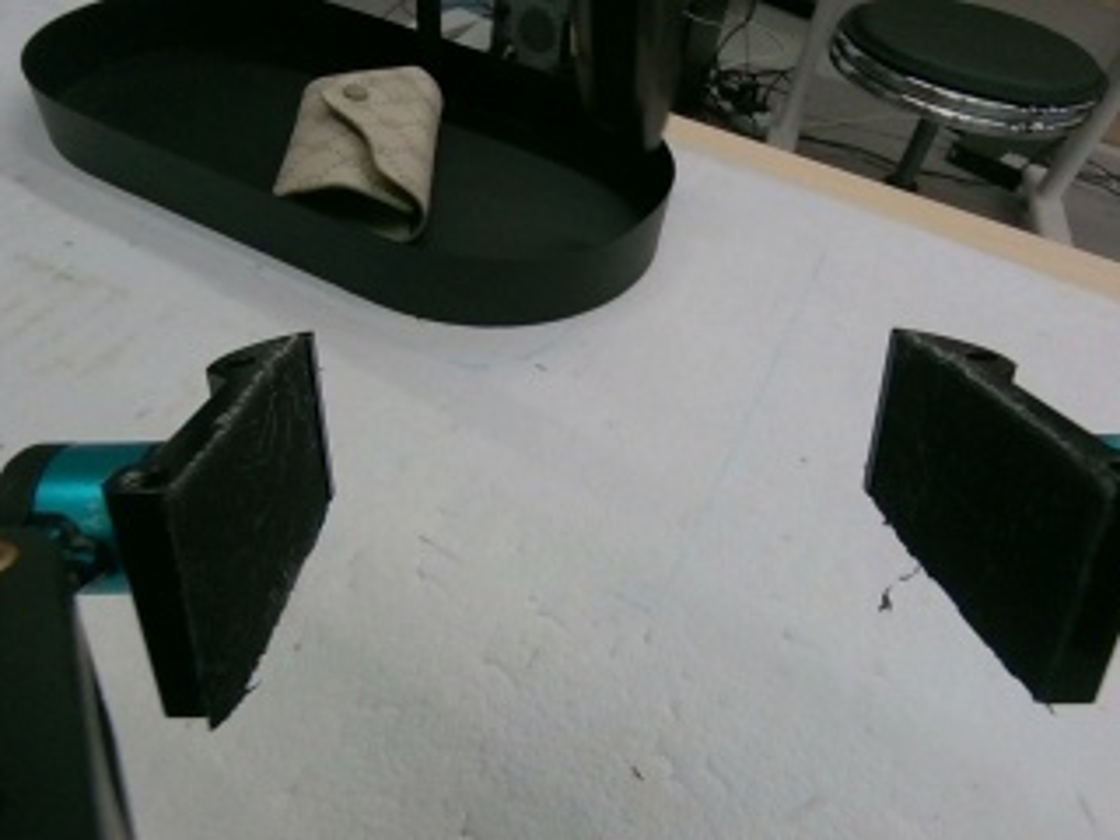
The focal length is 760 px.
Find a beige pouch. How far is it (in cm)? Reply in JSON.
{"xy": [362, 152], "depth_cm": 29.0}
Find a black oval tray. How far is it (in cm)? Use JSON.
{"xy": [169, 78], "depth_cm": 37.6}
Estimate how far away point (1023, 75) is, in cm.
84.8
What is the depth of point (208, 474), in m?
0.08
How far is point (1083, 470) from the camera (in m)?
0.07
